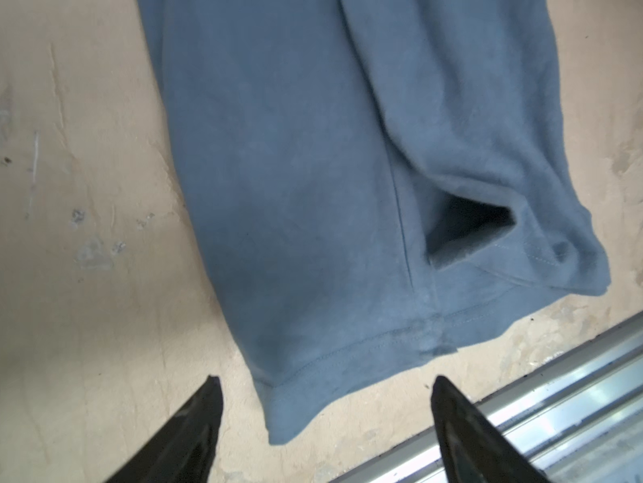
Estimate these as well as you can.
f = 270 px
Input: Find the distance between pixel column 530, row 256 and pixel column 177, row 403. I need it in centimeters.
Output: It comes to 22 cm.
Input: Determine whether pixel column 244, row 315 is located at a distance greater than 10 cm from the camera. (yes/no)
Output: yes
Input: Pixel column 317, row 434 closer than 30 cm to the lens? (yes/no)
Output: yes
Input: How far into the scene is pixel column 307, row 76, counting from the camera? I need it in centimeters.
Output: It's 14 cm away.
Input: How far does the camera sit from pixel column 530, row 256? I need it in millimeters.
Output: Depth: 160 mm.
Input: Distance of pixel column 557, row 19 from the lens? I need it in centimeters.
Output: 16 cm or so.
